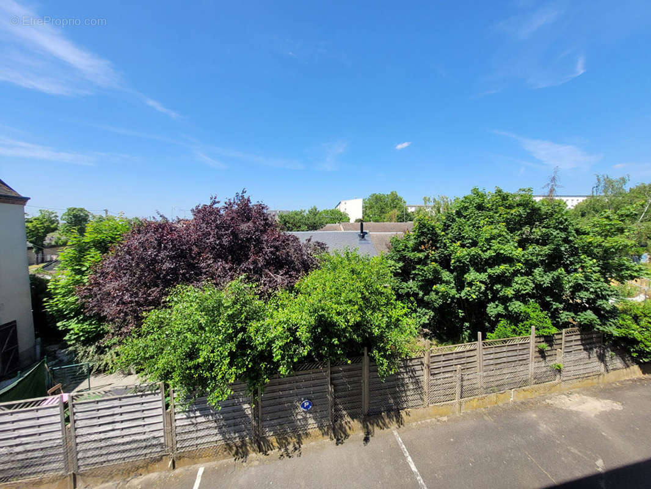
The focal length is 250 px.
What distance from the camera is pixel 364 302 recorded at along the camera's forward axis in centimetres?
495

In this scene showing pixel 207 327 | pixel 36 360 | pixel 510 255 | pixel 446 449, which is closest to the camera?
pixel 207 327

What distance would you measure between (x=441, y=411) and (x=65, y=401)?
9.02m

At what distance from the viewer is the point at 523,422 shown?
623cm

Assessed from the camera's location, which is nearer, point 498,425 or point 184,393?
point 184,393

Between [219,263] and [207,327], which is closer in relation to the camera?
[207,327]

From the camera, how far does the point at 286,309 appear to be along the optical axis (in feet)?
15.6

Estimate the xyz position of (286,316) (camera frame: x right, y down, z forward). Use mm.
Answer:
(-707, 1309, 4586)

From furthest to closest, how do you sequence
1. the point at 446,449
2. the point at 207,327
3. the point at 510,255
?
the point at 510,255
the point at 446,449
the point at 207,327

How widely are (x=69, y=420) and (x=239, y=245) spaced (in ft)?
15.7

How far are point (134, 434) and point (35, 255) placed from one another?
2776 cm

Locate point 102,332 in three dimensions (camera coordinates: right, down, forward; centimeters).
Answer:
(-827, 327, 931)

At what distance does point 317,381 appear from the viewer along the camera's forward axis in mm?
5559

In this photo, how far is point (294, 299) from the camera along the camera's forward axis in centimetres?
546

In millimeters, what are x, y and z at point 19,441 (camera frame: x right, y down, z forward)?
(-5514, 3546, 4527)

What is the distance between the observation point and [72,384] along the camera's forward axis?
830 centimetres

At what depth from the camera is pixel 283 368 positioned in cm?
462

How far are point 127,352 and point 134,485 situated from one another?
8.30 feet

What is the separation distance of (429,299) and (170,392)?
7.49 meters

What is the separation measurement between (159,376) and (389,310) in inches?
180

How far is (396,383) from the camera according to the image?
604 centimetres

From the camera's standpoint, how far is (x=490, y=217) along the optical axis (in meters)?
8.69

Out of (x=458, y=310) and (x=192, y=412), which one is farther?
(x=458, y=310)
